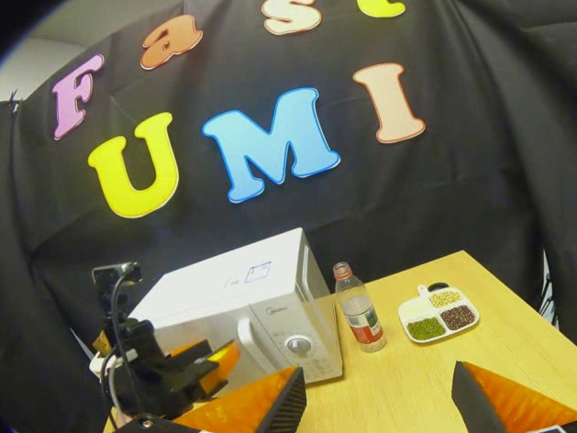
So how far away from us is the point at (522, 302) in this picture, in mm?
Looks like 424 mm.
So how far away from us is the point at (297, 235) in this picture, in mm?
Looks like 642 mm.
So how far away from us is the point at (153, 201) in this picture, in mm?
Looks like 856 mm.
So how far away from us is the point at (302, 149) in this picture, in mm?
Looks like 831 mm.
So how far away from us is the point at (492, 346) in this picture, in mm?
Looks like 368 mm.
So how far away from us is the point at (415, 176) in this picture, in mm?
Looks like 810 mm.
